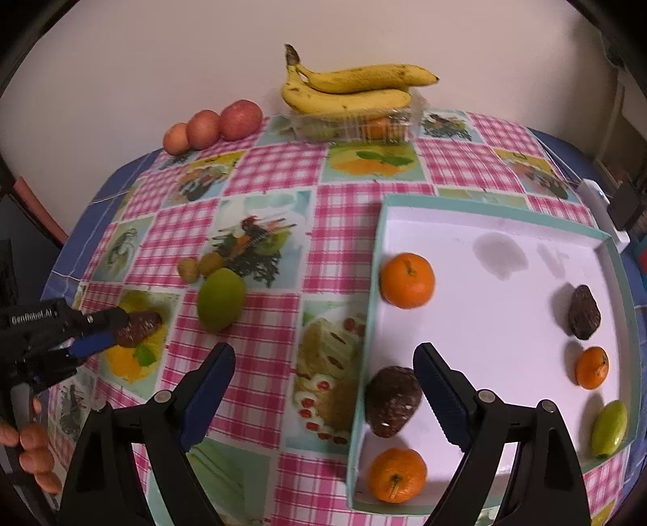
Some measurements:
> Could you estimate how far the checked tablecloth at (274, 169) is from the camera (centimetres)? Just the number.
28.7
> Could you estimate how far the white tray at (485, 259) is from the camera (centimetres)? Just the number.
18.1
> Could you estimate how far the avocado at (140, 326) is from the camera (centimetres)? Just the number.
18.2
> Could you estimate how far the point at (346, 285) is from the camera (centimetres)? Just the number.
19.7
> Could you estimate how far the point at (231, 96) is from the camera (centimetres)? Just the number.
37.3
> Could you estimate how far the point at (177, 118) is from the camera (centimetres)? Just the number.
40.8
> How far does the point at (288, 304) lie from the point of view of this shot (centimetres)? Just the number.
19.8
